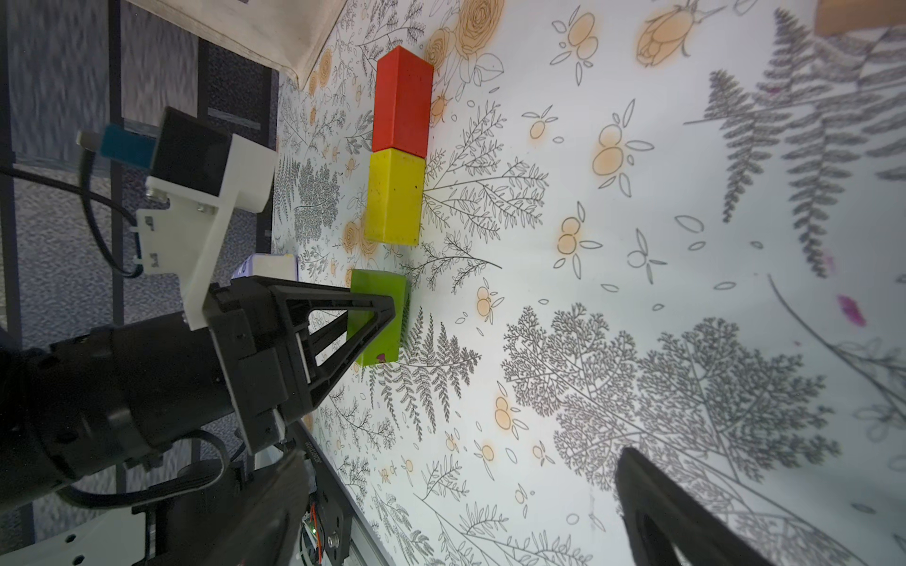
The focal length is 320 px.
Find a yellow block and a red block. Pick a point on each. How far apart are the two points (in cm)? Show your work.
Yellow block: pixel (398, 170), depth ~ 21.9 cm
Red block: pixel (404, 73), depth ~ 21.2 cm
Gap across the image ~ 5.8 cm
Depth gap = 21.9 - 21.2 = 0.7 cm
Distance = sqrt(gap across the image**2 + depth gap**2) = sqrt(5.8**2 + 0.7**2) = 5.8 cm
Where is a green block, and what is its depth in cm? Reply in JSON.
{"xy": [369, 281], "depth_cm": 21.8}
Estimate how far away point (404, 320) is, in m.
0.250
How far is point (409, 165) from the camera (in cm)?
22.4
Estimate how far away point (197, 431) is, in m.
0.165
